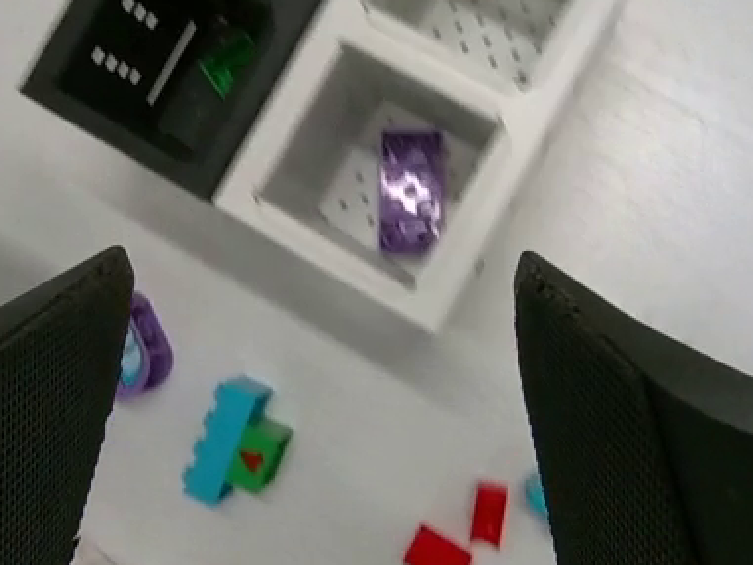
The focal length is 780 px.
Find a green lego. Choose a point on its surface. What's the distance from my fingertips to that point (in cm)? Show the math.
Where the fingertips would meet: pixel (319, 269), depth: about 14.9 cm
Green lego: pixel (261, 447), depth: about 40.7 cm
Forward = object depth - fingertip depth = 40.7 - 14.9 = 25.8 cm
Right of the fingertips: about -4.1 cm
Down from the fingertips: about 12.3 cm
Distance = sqrt(forward^2 + right^2 + down^2) = sqrt(25.8^2 + (-4.1)^2 + 12.3^2) = 28.9 cm
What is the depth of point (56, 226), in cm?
48.1
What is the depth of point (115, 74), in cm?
39.1
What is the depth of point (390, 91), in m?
0.390
